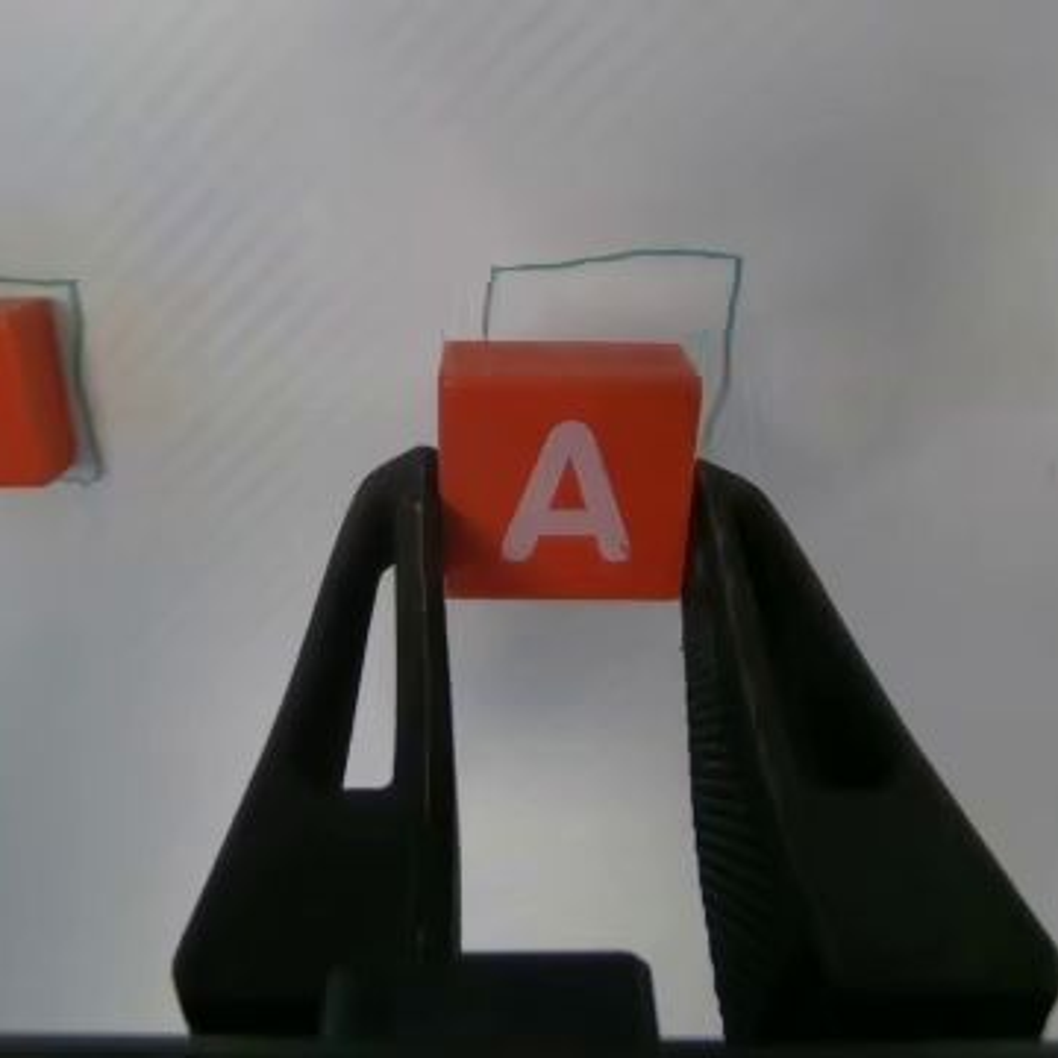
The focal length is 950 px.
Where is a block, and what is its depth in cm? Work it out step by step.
Position in the image: (568, 465)
Edge pixels: (439, 470), (692, 470)
Apparent size = 692 − 439 = 253 px
Real size ≈ 3.0 cm
Distance from the camera = focal length × real size ÷ apparent size = 950 × 3.0 ÷ 253 = 11.3 cm
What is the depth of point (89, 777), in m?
0.198
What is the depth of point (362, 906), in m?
0.071
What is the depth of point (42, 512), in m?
0.175
